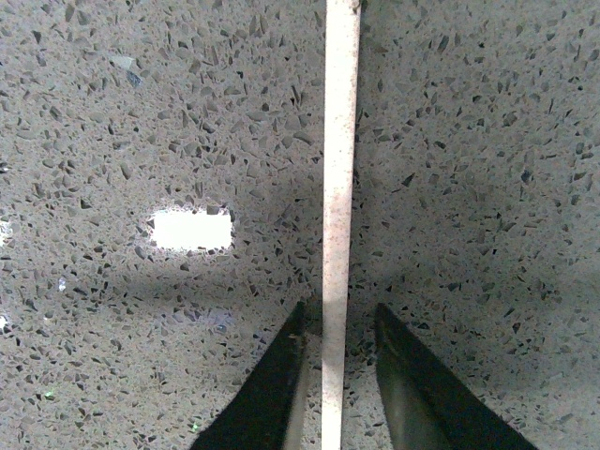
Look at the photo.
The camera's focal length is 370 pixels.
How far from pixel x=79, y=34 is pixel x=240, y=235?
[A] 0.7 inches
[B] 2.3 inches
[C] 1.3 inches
B
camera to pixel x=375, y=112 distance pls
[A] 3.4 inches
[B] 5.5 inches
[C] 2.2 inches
A
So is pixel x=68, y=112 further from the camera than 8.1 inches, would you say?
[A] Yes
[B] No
B
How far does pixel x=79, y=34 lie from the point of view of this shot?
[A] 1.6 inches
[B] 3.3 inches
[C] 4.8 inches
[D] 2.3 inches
B
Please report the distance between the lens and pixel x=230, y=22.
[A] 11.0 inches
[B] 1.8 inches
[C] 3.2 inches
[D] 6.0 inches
C
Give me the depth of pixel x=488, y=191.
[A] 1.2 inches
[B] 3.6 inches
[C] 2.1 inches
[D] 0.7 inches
B
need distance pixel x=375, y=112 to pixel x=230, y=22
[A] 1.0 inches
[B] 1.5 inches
B
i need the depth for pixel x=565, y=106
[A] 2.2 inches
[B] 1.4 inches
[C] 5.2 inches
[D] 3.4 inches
D
